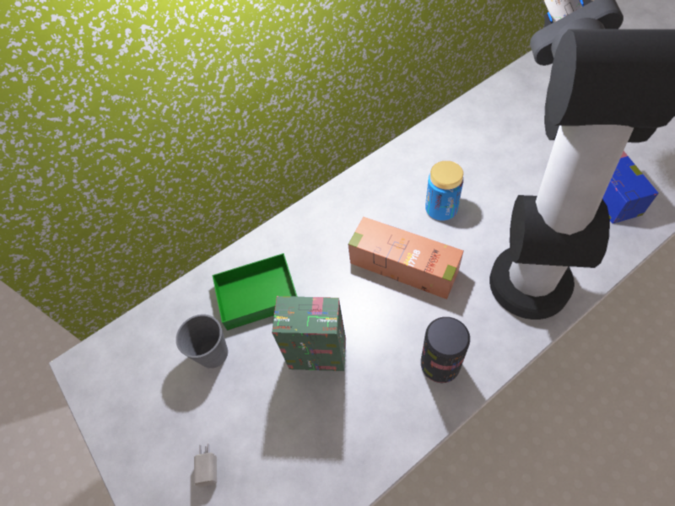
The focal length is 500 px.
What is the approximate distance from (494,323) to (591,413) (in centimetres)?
74.9

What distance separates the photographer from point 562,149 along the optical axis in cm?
63.2

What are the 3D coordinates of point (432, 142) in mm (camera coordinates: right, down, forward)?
(210, -245, 1110)

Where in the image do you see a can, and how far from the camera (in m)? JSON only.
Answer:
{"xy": [444, 349], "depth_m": 0.726}

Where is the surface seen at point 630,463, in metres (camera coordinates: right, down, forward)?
(0.770, 0.553, 1.317)

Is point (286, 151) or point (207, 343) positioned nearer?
point (207, 343)

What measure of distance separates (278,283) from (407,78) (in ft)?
2.467

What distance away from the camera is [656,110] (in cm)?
54.1

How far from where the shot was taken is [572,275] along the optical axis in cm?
87.2

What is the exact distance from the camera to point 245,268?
37.13 inches

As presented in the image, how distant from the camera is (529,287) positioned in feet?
2.749

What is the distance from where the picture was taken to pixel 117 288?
1.208 m

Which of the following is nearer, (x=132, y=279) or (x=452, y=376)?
(x=452, y=376)

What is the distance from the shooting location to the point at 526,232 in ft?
2.344

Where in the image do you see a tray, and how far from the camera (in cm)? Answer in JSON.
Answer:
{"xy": [252, 290], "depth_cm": 94.1}

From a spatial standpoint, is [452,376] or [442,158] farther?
[442,158]

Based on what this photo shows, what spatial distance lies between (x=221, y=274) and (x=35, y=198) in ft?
1.198

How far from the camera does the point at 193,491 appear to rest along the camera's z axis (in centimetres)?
76.5

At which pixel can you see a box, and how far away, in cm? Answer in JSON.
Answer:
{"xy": [405, 256], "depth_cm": 87.7}

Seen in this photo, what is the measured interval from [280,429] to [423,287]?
1.135 feet
